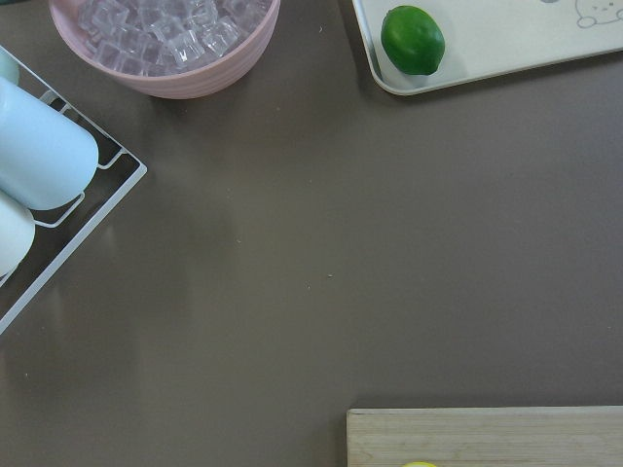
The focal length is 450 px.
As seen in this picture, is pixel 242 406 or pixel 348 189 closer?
pixel 242 406

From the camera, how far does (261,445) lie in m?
0.382

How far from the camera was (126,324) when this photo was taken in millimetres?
404

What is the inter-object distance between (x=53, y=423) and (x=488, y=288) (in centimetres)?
39.7

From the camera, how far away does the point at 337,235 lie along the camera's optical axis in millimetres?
415

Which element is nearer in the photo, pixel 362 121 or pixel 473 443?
pixel 473 443

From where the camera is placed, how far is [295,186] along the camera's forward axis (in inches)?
16.74

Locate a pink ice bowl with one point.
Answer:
[165, 45]

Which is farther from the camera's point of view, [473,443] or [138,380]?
[138,380]

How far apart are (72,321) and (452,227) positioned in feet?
1.159

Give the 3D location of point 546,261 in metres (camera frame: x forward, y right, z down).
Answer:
(0.404, 0.209, 0.022)

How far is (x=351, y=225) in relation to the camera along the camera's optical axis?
416mm

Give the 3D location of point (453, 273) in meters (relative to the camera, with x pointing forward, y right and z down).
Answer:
(0.405, 0.126, 0.034)

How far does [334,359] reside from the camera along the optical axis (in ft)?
1.291

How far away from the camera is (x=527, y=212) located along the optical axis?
0.413 meters

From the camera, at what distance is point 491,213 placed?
16.31 inches

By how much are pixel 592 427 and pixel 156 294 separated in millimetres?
388

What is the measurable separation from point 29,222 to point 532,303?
41.6 cm
